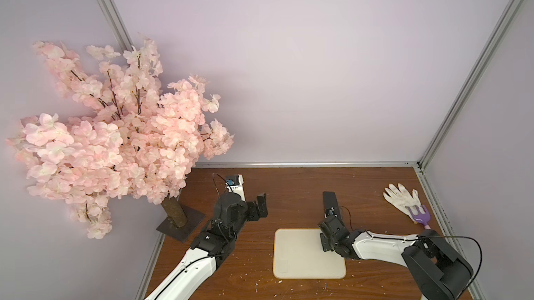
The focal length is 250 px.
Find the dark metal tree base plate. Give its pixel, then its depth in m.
(167, 227), 1.024 m
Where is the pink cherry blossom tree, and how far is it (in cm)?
(163, 129), 65.2 cm
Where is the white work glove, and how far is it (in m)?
(397, 197), 1.103 m
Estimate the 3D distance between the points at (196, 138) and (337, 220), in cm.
46.5
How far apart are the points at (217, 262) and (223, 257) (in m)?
0.017
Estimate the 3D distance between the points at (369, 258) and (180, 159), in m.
0.544
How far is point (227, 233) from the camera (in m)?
0.601
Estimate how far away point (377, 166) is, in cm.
125.5
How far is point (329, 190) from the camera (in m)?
1.129
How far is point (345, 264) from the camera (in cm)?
90.9
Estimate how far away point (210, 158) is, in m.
0.789
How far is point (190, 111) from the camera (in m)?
0.637
